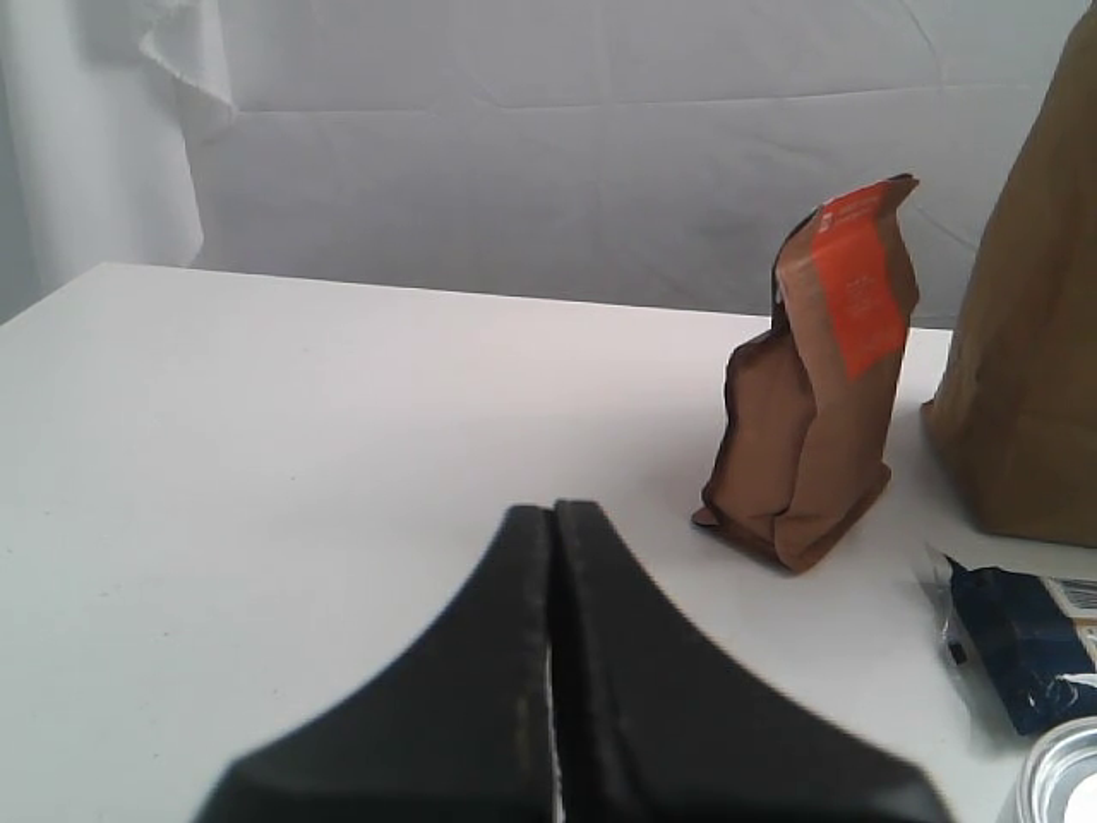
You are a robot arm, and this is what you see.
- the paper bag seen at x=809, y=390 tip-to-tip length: 17.2 cm
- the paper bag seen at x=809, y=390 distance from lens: 36.5 cm
